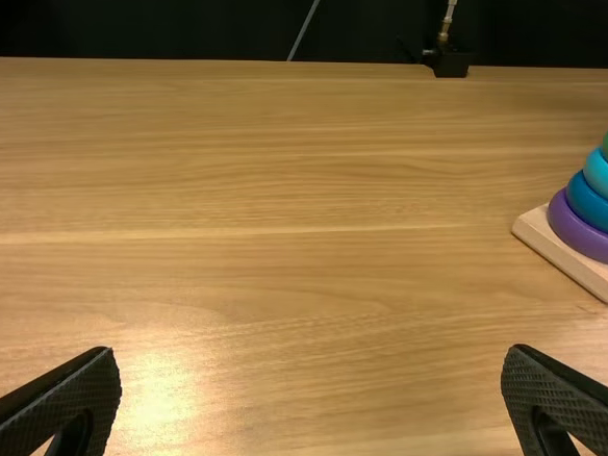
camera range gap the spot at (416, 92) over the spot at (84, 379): 0.454m
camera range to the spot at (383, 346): 0.243m
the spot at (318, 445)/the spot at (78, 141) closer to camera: the spot at (318, 445)
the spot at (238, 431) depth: 0.202m
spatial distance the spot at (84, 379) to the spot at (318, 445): 0.158m
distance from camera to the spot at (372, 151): 0.408m
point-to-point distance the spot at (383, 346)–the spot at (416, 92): 0.387m
